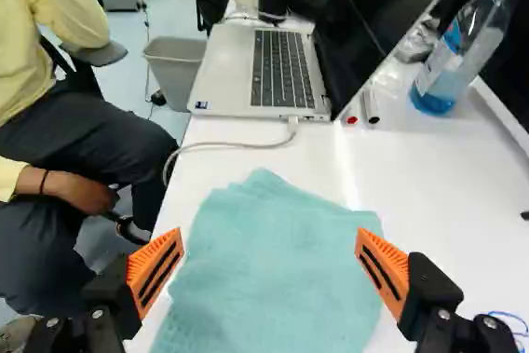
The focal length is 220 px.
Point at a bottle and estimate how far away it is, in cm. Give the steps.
Pixel: (467, 46)
Edge pixels: (454, 16), (498, 46)
Size in pixels = sqrt((498 - 454)**2 + (46 - 16)**2) = 53 px
Physical size ~ 7.3 cm
Depth = focal length * physical size / size in pixels = 220 * 7.3 / 53 = 30.3 cm
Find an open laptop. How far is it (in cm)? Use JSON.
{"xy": [262, 68], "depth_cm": 41.0}
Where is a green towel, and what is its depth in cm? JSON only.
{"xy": [271, 298], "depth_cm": 17.9}
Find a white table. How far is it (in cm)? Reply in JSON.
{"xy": [425, 186], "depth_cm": 29.3}
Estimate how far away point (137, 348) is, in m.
0.178
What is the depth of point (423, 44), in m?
0.491
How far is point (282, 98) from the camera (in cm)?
36.3
